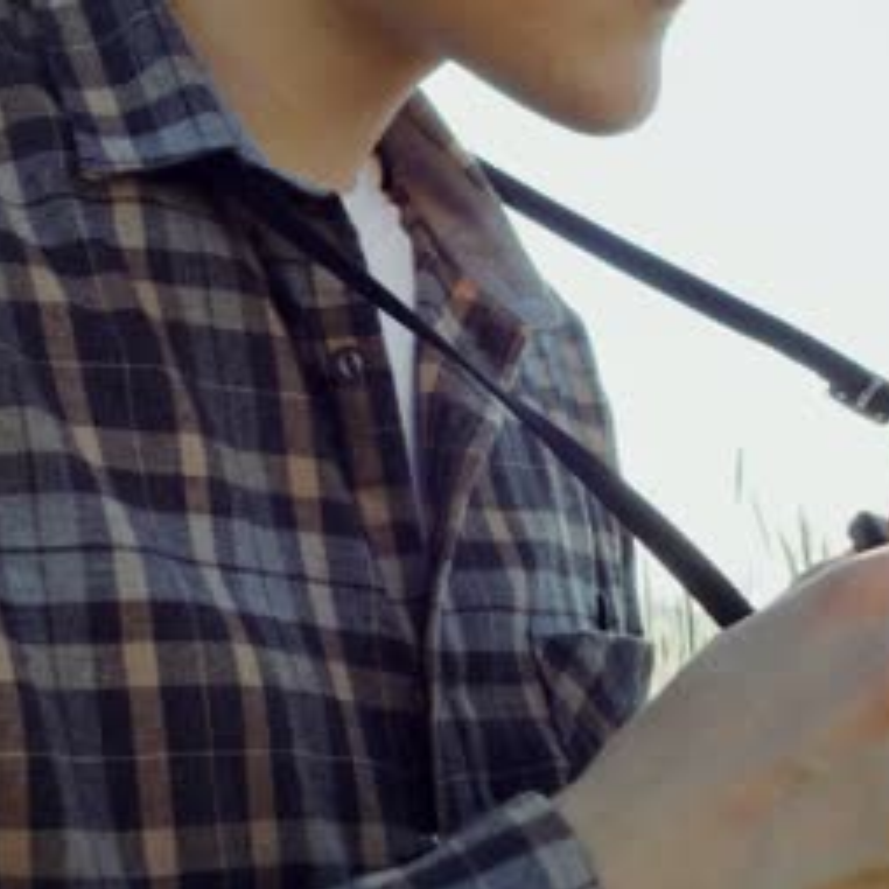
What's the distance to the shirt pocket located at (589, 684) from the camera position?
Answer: approximately 1444 mm
